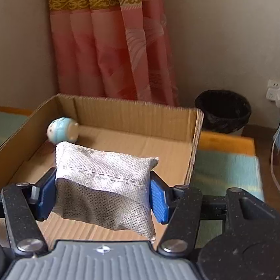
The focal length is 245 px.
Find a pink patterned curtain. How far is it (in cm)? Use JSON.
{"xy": [111, 24], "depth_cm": 68.8}
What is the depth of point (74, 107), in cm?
42.9
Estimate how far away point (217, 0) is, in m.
0.854
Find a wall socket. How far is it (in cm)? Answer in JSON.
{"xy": [275, 90], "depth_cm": 94.4}
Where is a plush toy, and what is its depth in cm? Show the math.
Location: (63, 130)
Endpoints: (46, 130), (78, 130)
Size in pixels = 78 - 46 = 32 px
Real size ≈ 5.2 cm
Depth = focal length × real size / size in pixels = 245 × 5.2 / 32 = 39.8 cm
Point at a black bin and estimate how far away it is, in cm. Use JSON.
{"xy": [223, 111], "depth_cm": 106.0}
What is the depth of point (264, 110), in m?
1.033
